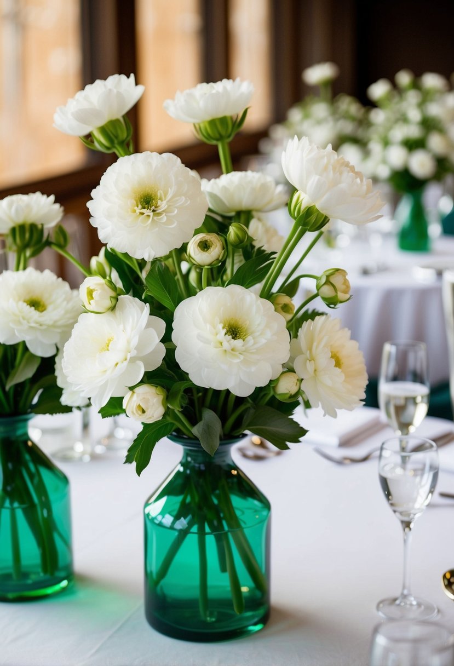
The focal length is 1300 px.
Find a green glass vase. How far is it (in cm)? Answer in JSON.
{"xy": [206, 549], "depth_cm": 102.2}
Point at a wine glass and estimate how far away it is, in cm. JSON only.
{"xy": [407, 506], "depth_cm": 108.5}
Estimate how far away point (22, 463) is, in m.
1.103
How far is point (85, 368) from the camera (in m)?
0.952
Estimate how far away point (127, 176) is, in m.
0.952
